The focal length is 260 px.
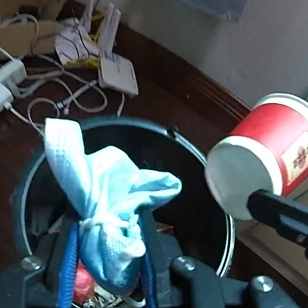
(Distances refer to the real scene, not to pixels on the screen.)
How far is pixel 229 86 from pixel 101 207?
73.6cm

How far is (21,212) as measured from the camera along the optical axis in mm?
210

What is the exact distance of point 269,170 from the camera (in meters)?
0.13

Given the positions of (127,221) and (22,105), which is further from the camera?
(22,105)

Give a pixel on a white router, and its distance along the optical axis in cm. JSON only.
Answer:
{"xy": [119, 73], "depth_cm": 68.4}

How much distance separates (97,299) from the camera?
1.098 feet

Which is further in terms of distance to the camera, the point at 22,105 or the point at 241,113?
the point at 241,113

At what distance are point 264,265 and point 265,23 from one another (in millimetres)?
598

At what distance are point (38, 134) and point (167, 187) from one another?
48.6cm

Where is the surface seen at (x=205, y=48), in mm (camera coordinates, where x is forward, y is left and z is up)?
(722, -160, 304)

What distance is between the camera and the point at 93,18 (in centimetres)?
77.8

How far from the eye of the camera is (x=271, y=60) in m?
0.64

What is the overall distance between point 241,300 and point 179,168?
283 mm

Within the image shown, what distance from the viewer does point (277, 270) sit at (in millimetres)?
557

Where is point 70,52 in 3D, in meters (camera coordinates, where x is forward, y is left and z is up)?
(0.687, 0.232, 0.295)

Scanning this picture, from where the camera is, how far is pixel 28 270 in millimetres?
68

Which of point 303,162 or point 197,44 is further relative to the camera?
point 197,44

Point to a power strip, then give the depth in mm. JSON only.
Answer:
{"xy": [0, 82], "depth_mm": 507}

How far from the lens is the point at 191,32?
71.0 cm

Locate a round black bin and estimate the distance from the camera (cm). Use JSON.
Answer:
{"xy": [136, 121], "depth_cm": 32.2}

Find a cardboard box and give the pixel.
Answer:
(15, 13)
